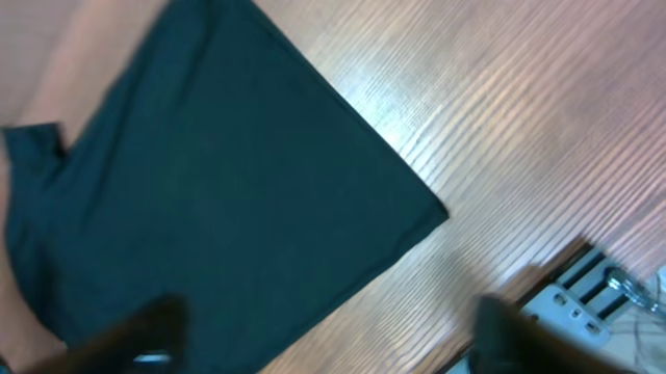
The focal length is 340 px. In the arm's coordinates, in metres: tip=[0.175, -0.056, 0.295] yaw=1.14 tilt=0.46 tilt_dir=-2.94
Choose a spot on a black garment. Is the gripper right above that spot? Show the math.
Black garment: pixel (230, 196)
Spot straight below the gripper: (406, 200)
Error right in the image: about -0.237 m
Error up in the image: about -0.004 m
Image right, in the arm's axes = (cos(yaw), sin(yaw)) = (cos(1.14), sin(1.14)) = (0.418, 0.909)
Image up, in the arm's axes = (-sin(yaw), cos(yaw)) = (-0.909, 0.418)
Move = error right * image right + error up * image up = -0.237 * (0.418, 0.909) + (-0.004) * (-0.909, 0.418) = (-0.095, -0.217) m
Target = tip + move = (0.175, -0.056) + (-0.095, -0.217) = (0.080, -0.273) m
Distance to move = sqrt((-0.095)^2 + (-0.217)^2) = 0.237 m
Lined up (within 0.02 m)? 0.237 >= 0.02, so no
